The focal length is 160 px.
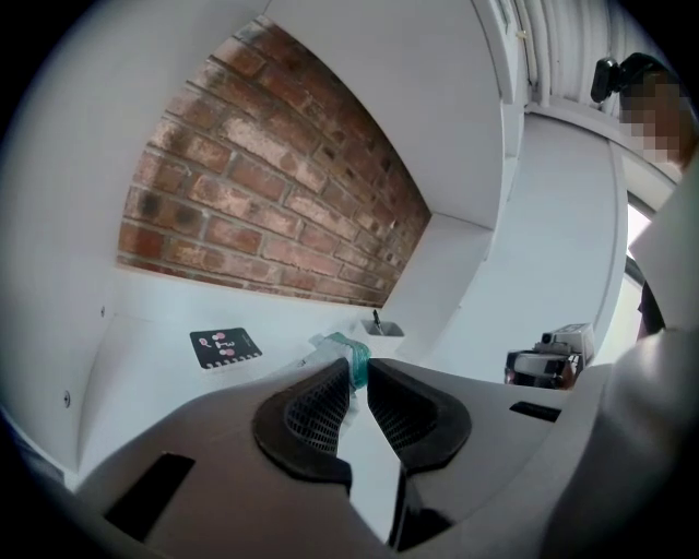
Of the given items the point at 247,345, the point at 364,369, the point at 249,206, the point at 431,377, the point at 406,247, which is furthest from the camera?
the point at 406,247

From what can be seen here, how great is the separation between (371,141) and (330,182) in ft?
0.57

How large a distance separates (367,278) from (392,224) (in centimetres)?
22.5

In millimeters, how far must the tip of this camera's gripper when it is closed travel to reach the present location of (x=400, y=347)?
491

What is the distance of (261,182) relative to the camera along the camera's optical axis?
263mm

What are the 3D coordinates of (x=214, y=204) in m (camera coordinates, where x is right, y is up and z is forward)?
(-0.243, 0.129, 0.225)

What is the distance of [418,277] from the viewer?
0.55 m

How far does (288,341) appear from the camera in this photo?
1.059ft

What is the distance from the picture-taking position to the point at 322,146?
0.982ft

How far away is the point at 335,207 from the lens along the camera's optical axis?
0.40 m

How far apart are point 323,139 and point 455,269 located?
51.2 centimetres

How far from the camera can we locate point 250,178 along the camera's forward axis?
0.809 ft

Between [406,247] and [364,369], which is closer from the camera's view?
[364,369]

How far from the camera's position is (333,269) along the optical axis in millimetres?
493

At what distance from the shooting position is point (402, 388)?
0.07m

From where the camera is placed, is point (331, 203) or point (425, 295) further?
point (425, 295)

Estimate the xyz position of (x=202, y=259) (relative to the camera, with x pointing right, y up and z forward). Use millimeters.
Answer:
(-284, 36, 248)

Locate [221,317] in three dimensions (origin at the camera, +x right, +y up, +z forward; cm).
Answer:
(-23.2, -6.8, 24.2)

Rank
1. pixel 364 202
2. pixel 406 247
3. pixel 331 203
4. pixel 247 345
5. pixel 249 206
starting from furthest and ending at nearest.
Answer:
pixel 406 247
pixel 364 202
pixel 331 203
pixel 249 206
pixel 247 345

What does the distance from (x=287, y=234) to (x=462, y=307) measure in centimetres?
79.7

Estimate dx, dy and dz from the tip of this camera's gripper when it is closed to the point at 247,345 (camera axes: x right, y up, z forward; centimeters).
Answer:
(-18.9, -6.1, 13.3)

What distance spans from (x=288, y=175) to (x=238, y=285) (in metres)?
0.26

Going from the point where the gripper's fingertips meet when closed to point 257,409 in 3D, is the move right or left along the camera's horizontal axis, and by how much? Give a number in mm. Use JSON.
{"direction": "left", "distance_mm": 43}

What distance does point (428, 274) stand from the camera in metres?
0.53

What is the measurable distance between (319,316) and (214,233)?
0.969 ft

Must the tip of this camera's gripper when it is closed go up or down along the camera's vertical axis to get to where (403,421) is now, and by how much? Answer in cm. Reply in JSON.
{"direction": "down", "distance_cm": 1.8}
